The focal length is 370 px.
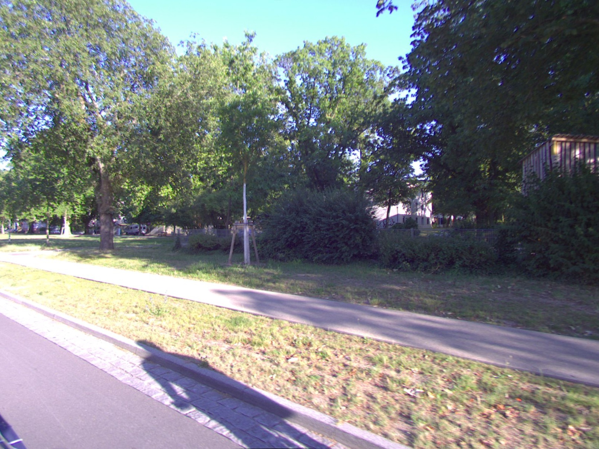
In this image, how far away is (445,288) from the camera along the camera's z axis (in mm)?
7396

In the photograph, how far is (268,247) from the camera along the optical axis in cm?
1258

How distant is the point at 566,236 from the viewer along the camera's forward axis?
26.1 ft

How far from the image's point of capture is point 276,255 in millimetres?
12408

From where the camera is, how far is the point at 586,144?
42.7 feet

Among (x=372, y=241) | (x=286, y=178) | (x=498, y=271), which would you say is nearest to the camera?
(x=498, y=271)

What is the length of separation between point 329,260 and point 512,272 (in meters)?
4.79

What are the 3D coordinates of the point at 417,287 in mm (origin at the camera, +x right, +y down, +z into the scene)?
(2362, 1234, 7656)

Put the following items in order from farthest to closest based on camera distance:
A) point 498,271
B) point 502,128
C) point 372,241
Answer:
point 372,241 > point 502,128 > point 498,271

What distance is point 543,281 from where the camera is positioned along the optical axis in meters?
7.99

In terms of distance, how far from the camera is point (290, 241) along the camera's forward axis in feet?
39.4

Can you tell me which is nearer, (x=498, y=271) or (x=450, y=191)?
(x=498, y=271)

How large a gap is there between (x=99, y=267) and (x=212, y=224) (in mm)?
21513

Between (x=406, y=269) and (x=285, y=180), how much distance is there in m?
9.98

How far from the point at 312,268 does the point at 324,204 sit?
2.15 meters

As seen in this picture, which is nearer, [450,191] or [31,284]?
[31,284]

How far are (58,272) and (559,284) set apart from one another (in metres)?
14.0

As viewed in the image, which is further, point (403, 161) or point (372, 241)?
point (403, 161)

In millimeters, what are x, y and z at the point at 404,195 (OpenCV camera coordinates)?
(14598, -3920, 52957)

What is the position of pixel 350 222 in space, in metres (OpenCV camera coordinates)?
(1.50, -0.07, 11.15)

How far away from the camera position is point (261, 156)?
1207 cm

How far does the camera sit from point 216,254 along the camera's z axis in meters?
15.8

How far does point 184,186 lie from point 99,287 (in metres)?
10.8
